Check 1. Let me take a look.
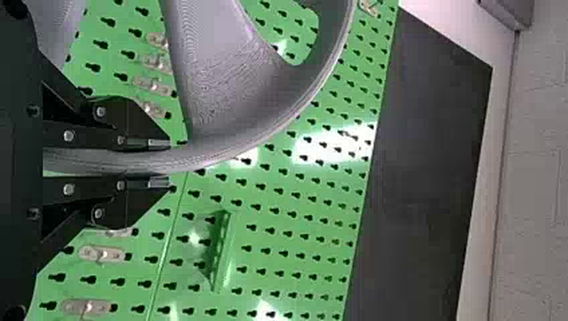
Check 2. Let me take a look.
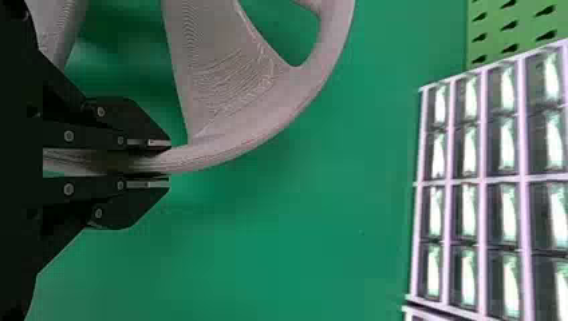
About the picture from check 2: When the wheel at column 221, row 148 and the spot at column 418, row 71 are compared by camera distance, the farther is the spot at column 418, row 71.
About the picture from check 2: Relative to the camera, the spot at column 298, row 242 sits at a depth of 319 millimeters.
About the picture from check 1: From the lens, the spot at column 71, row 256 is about 532 millimeters away.
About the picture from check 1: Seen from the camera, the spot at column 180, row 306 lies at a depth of 610 millimeters.
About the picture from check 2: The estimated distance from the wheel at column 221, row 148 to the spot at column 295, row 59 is 223 millimeters.
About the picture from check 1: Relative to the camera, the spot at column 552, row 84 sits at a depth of 1235 millimeters.
